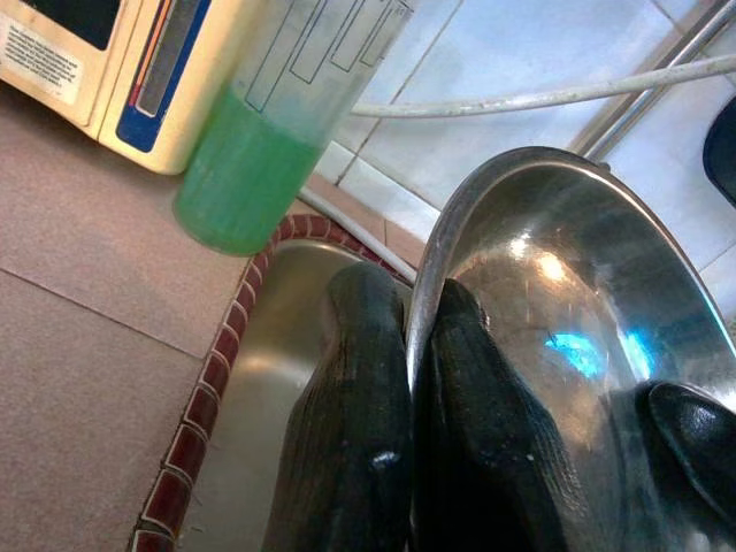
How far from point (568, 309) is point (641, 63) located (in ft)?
1.095

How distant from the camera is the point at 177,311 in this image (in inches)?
8.50

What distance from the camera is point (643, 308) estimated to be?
18.0 centimetres

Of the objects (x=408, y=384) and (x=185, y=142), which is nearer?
(x=408, y=384)

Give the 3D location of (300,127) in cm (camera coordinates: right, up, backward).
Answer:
(-3.3, 7.5, -22.8)

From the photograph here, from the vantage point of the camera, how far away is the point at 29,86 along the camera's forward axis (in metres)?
0.223

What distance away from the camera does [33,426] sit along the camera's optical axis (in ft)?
0.486

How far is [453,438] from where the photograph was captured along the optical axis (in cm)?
6.1

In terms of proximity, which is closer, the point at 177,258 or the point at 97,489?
the point at 97,489

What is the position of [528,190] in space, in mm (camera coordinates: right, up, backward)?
(50, 27, -142)

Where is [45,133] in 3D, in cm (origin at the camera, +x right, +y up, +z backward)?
(-17.1, 7.7, -24.5)

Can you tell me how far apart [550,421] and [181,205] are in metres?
0.243

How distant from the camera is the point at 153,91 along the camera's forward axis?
223 millimetres

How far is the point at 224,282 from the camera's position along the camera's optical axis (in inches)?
9.97

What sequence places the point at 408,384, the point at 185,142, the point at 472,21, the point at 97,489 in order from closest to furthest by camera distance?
the point at 408,384 < the point at 97,489 < the point at 185,142 < the point at 472,21

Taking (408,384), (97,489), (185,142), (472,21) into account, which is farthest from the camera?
(472,21)

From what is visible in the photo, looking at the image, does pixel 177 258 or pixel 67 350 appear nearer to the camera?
pixel 67 350

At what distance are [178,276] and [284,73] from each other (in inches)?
4.42

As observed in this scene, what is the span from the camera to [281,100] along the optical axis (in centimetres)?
21.9

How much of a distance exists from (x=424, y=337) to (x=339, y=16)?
0.177 m

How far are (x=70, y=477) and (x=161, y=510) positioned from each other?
0.030 m

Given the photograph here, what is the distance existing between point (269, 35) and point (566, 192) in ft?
0.491

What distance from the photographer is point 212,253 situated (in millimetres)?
263
